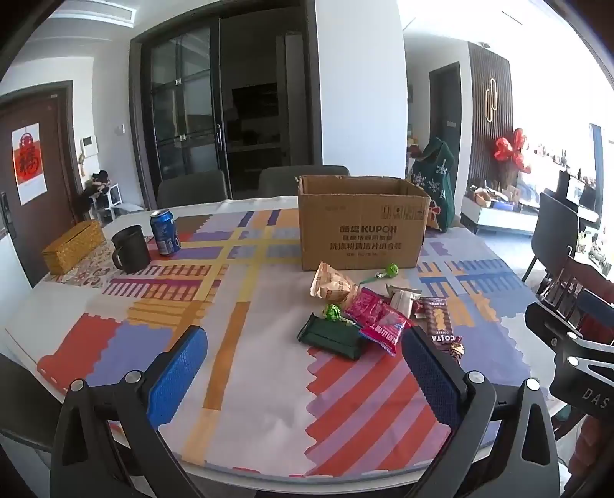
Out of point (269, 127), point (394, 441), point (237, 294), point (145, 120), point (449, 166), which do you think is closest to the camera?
point (394, 441)

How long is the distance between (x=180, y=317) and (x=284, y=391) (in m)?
0.219

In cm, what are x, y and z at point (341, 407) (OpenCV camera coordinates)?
(4.1, 16.0, 22.0)

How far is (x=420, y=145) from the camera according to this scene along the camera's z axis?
326.3 centimetres

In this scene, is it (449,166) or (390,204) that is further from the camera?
(449,166)

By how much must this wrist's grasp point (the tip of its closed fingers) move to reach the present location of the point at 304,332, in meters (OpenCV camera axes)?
(0.000, 0.062, 0.177)

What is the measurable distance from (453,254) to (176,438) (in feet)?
2.006

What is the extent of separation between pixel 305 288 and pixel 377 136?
141.9 centimetres

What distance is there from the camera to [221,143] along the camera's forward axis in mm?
1545

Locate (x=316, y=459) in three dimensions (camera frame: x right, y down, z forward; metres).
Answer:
(0.012, 0.193, 0.168)

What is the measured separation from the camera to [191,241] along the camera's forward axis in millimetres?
596

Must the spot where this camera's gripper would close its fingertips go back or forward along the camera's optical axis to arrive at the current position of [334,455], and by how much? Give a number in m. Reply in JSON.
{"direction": "forward", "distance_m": 0.041}

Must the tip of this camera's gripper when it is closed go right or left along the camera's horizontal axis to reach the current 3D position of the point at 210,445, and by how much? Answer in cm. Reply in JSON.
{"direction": "left", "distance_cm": 9.8}

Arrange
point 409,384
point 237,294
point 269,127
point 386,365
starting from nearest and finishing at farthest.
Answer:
point 409,384 → point 386,365 → point 237,294 → point 269,127

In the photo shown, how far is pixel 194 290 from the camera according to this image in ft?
1.339

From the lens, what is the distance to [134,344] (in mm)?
287

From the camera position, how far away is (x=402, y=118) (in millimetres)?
1301

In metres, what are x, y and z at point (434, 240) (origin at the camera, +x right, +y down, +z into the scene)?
(0.333, -0.051, 0.538)

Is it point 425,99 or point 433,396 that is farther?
point 425,99

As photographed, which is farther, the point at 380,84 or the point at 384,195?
the point at 380,84

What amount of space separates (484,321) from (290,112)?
1760mm

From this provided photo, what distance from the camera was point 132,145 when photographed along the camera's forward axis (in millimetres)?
1433

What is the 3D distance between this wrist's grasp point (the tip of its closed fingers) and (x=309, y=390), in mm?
159

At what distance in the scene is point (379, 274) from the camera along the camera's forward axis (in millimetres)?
410

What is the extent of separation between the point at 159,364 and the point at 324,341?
0.247m

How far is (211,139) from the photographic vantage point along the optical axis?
1.560 meters

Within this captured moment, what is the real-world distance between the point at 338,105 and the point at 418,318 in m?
1.475
